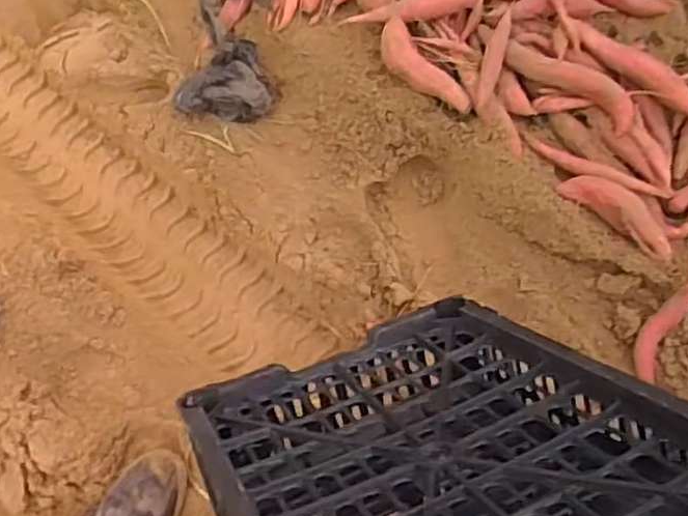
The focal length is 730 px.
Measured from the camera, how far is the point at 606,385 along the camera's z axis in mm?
627

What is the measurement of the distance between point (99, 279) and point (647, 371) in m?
0.92

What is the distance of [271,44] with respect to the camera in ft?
4.54

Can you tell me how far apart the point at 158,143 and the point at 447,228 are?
0.57 m

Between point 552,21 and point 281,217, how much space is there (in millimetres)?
617

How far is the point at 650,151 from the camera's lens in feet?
4.05

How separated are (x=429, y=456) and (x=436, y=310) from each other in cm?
26.6

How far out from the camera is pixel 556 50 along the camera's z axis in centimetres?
130.4

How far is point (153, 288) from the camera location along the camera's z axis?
4.305 ft

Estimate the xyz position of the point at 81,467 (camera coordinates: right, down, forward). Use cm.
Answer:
(-39.4, 31.5, 111.5)

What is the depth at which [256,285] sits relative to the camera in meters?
1.30

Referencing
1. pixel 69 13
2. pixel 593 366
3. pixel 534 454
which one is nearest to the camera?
pixel 534 454

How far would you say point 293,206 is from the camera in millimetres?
1258

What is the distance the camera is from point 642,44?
4.590 feet

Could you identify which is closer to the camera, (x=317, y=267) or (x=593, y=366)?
(x=593, y=366)

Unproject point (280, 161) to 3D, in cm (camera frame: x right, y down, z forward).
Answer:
(-11.9, -18.2, 136.7)

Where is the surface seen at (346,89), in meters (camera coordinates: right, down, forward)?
(0.004, -0.307, 1.322)

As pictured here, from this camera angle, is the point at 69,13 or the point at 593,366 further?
the point at 69,13

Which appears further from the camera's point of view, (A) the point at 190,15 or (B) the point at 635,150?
(A) the point at 190,15

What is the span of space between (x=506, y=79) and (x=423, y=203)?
26.8cm

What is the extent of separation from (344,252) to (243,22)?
1.630 ft

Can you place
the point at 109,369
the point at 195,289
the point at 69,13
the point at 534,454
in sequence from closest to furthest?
1. the point at 534,454
2. the point at 109,369
3. the point at 195,289
4. the point at 69,13

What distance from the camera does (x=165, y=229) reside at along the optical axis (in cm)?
137.1
